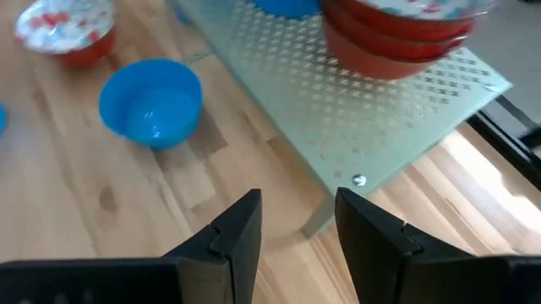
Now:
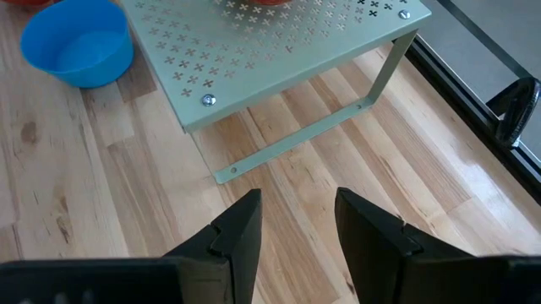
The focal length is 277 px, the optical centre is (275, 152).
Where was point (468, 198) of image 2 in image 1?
[527, 231]
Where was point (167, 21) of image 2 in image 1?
[294, 102]
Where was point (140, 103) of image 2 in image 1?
[215, 160]
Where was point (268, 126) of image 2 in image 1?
hidden
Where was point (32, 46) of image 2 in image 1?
[108, 112]
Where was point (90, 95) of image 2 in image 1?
[163, 155]
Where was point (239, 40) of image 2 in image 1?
[364, 119]
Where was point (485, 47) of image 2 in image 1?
hidden
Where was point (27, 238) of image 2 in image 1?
out of view
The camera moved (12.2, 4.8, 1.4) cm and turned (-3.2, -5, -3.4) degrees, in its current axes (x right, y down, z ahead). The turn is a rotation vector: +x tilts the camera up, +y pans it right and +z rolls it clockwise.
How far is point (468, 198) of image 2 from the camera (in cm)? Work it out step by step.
In image 1: (527, 231)
Lens distortion: small
Corrected for the turn = (527, 231) rotated by (3.2, 5, 3.4) degrees = (565, 237)
Disparity in x = 565 - 468 = 97 px
Pixels from centre = 565 - 275 = 290 px
Depth = (focal length * move right - pixels from centre * move ahead) / disparity = (277 * 12.2 - 290 * 1.4) / 97 = (3379.4 - 406) / 97 = 2973.4 / 97 = 30.7 cm
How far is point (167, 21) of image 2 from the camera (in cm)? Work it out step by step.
In image 1: (294, 102)
Lens distortion: small
Corrected for the turn = (294, 102) rotated by (3.2, 5, 3.4) degrees = (322, 87)
Disparity in x = 322 - 167 = 155 px
Pixels from centre = 322 - 275 = 47 px
Depth = (focal length * move right - pixels from centre * move ahead) / disparity = (277 * 12.2 - 47 * 1.4) / 155 = (3379.4 - 65.8) / 155 = 3313.6 / 155 = 21.4 cm
